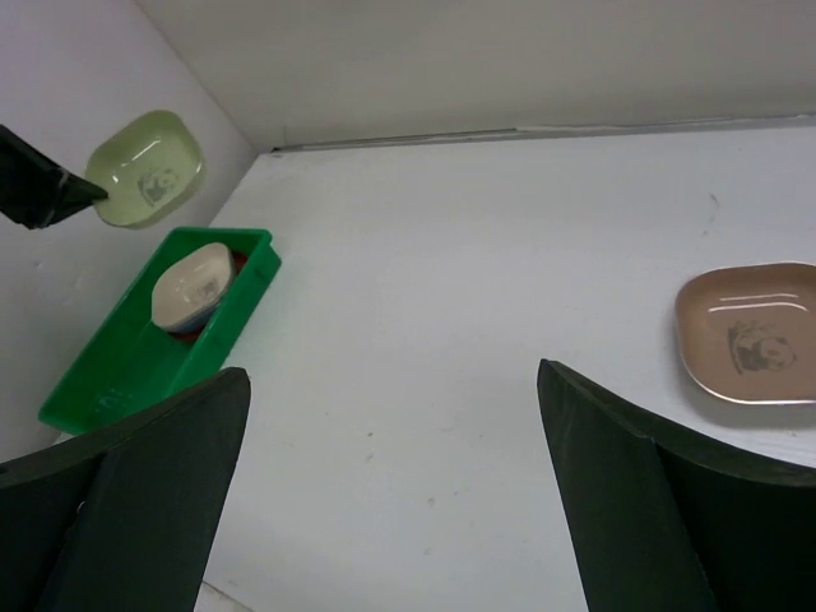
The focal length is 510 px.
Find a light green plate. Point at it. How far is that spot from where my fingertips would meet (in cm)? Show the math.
Where the fingertips would meet: pixel (392, 375), depth ≈ 14.9 cm
Light green plate: pixel (148, 166), depth ≈ 61.8 cm
Forward = object depth - fingertip depth = 61.8 - 14.9 = 46.9 cm
Right of the fingertips ≈ -31.8 cm
Down from the fingertips ≈ -19.6 cm
Total distance = sqrt(forward^2 + right^2 + down^2) = sqrt(46.9^2 + (-31.8)^2 + (-19.6)^2) = 60.0 cm
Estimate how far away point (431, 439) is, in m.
0.537
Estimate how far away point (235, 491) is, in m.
0.594
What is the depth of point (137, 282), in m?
0.831
